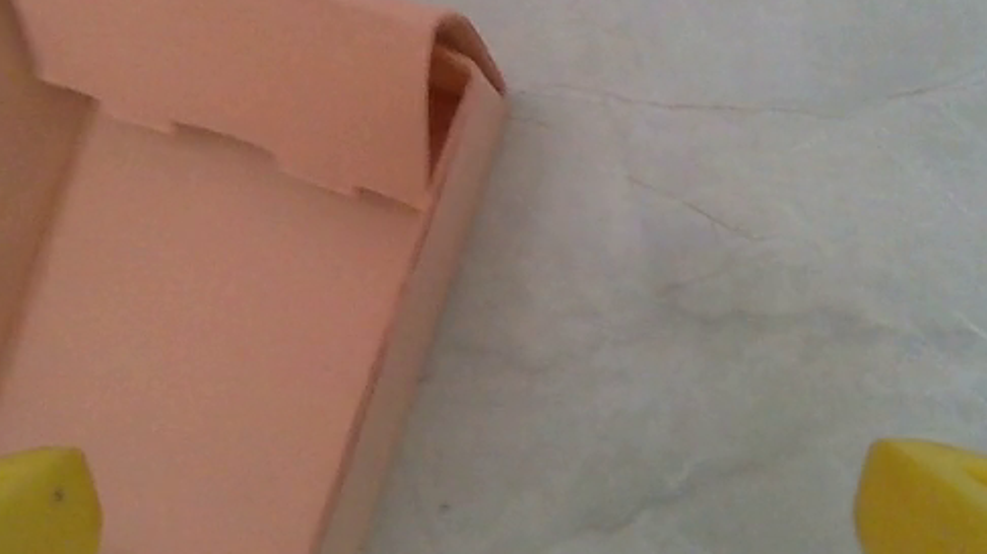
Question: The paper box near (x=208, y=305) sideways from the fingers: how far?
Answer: left by 5.9 centimetres

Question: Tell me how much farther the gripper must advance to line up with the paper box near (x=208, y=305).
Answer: 8.2 centimetres

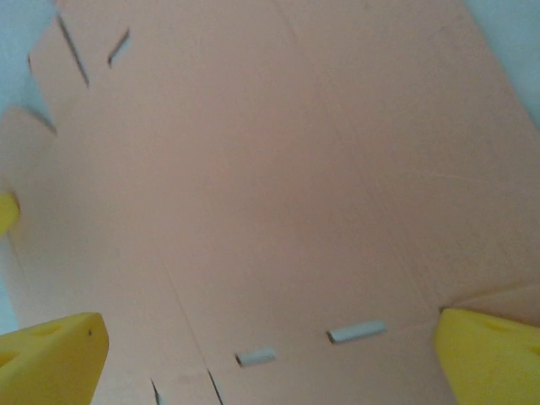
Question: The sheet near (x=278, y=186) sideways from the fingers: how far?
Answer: right by 0.3 centimetres

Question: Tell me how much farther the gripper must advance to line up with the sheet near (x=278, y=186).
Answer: 3.9 centimetres

